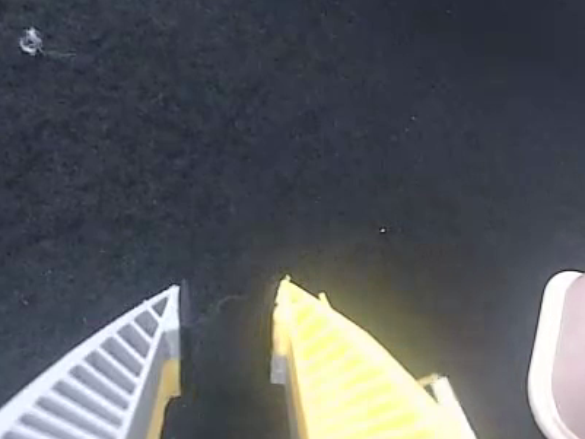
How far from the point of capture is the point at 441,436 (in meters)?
0.095

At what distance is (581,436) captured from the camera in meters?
0.218

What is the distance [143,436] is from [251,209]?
111 mm

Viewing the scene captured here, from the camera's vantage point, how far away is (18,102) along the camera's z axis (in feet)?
0.629

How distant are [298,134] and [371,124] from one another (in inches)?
1.30

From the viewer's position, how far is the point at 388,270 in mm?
224

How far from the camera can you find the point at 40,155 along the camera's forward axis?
188mm

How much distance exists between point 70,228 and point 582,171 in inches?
8.50

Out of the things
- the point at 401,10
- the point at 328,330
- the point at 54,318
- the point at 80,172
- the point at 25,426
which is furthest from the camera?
the point at 401,10

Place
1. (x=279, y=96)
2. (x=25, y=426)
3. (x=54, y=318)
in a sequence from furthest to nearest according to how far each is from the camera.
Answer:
(x=279, y=96) → (x=54, y=318) → (x=25, y=426)

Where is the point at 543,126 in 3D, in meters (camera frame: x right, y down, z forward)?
(0.108, -0.040, 0.293)

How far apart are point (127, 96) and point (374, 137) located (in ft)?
0.301

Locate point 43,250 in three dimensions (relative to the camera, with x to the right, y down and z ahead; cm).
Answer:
(-6.8, 0.8, 17.7)

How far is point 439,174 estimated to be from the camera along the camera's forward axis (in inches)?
9.98

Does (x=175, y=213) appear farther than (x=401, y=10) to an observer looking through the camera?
No

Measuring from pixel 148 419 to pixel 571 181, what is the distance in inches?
8.98

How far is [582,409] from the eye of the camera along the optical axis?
21.4 cm

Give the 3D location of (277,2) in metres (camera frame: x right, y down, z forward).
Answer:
(-0.006, -0.084, 0.257)

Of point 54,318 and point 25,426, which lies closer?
point 25,426

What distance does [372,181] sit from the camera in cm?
23.8

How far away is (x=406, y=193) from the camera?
0.795 feet

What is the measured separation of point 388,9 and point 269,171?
0.108m

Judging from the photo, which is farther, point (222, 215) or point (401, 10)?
point (401, 10)
